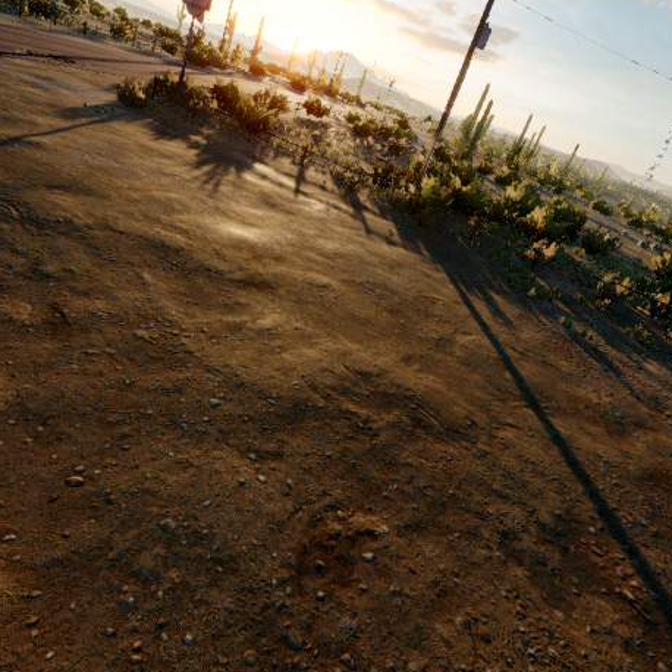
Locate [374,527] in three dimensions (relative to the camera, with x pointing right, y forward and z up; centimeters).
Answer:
(39, 473, -183)

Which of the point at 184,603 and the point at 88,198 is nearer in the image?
the point at 184,603

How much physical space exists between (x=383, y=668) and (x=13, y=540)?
112 inches

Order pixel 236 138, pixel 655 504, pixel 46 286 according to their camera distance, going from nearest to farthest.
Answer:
1. pixel 46 286
2. pixel 655 504
3. pixel 236 138

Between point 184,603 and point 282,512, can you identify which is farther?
point 282,512

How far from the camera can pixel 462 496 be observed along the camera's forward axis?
5.51m

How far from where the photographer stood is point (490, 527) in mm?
5260

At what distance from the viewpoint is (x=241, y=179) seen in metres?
13.5

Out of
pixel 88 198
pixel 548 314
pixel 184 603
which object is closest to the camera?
pixel 184 603

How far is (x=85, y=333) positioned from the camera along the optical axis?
569 centimetres

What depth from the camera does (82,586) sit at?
11.6 ft

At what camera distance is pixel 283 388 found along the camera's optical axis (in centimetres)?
601

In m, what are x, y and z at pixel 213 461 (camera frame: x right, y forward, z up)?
(-1.18, 4.73, -1.19)

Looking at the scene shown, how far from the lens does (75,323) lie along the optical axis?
19.0 feet

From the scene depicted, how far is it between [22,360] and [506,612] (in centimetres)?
533

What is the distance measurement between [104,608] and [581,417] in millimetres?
7661

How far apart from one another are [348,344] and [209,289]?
2395 mm

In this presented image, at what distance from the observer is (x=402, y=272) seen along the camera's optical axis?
1166 cm

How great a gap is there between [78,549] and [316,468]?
222 centimetres

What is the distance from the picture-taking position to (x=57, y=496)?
157 inches

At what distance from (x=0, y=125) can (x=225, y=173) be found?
207 inches

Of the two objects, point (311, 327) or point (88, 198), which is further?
point (88, 198)

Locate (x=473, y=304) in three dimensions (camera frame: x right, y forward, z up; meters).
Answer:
(3.40, 11.45, 0.83)
